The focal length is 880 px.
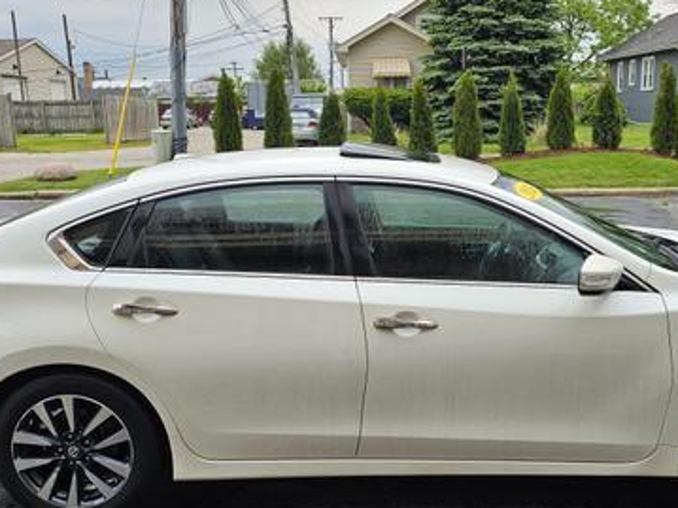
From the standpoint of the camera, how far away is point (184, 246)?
12.0ft

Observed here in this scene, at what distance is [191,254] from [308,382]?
2.36 ft

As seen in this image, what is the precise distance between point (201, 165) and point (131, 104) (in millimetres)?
34647

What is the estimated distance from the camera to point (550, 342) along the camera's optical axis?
3392mm

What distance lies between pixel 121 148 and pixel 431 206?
30791mm

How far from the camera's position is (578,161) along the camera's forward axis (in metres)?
18.7

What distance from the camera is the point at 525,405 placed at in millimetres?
3447

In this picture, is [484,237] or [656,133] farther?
[656,133]

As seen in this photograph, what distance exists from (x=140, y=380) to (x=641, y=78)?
4099cm

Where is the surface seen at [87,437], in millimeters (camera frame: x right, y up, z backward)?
(-1024, -752, -3629)

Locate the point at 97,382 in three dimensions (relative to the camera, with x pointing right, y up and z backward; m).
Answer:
(-0.96, -0.52, -3.56)

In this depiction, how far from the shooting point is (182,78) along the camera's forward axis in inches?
748

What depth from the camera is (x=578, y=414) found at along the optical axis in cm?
345

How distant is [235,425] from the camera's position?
356 cm

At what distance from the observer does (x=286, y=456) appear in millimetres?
3589

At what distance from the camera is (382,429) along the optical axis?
3514mm

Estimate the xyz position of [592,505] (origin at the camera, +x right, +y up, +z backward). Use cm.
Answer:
(112, -111, -375)

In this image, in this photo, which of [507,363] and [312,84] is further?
[312,84]

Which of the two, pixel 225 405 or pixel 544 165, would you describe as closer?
pixel 225 405

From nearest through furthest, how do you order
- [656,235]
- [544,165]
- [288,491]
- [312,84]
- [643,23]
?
[288,491], [656,235], [544,165], [643,23], [312,84]

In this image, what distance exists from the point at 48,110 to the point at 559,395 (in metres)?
42.9

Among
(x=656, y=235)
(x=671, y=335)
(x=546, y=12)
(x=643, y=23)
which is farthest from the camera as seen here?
(x=643, y=23)

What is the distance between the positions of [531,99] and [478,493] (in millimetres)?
25945
